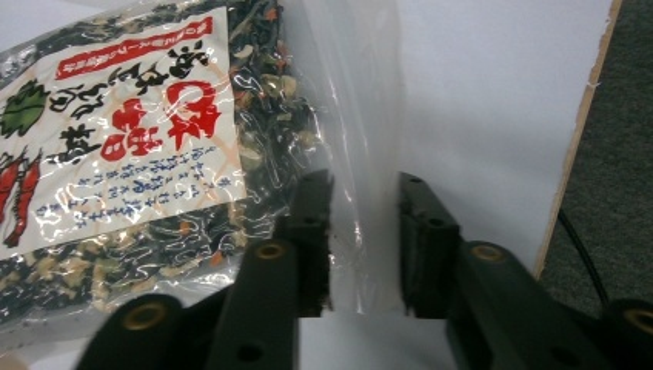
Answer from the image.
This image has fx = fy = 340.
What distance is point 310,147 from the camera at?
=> 11.5 cm.
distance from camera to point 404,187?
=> 9.2 cm.
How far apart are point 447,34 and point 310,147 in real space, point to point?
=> 8.0 cm.
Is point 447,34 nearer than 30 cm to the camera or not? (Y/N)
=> Y.
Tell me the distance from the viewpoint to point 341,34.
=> 15.2 cm.
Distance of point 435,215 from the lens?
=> 7.7 cm.
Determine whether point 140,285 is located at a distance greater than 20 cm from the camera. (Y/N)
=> N.
